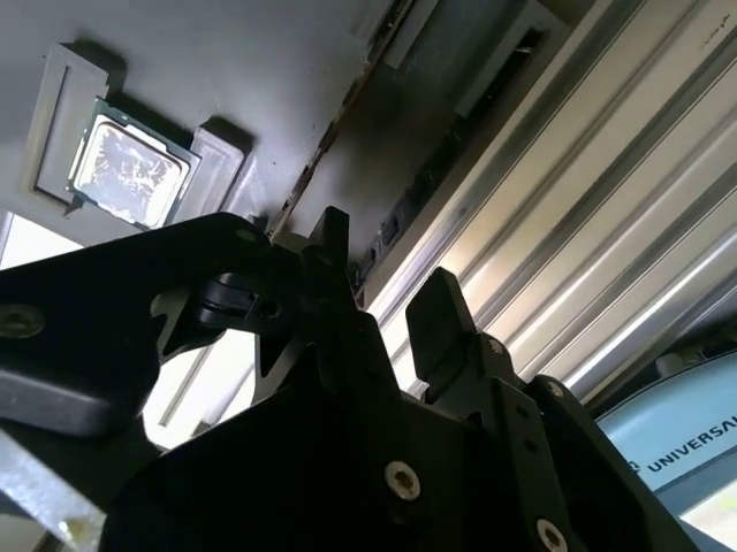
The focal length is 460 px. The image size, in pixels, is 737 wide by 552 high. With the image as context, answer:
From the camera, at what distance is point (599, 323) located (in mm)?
210

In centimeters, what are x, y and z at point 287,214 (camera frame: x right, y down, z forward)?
(-3.0, -2.3, 17.2)

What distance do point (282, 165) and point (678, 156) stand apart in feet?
0.494

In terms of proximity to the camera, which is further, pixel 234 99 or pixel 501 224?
pixel 501 224

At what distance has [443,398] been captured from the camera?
0.379ft

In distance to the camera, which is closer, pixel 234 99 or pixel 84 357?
pixel 84 357

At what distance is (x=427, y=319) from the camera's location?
0.140 m

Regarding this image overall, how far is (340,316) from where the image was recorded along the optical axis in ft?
0.305

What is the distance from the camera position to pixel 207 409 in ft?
0.775

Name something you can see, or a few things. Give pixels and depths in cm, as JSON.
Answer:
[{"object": "ram", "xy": [335, 128], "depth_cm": 15.7}]

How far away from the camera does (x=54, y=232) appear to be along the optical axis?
181 mm

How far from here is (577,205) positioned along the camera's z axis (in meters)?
0.182

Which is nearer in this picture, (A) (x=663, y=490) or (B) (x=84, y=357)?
(B) (x=84, y=357)

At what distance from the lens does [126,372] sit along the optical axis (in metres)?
0.065

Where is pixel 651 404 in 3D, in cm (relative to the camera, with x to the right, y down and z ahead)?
(12.2, 5.6, 19.5)

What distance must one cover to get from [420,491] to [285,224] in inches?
5.13

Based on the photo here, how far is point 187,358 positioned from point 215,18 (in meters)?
0.149

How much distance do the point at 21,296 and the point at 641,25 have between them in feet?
0.618
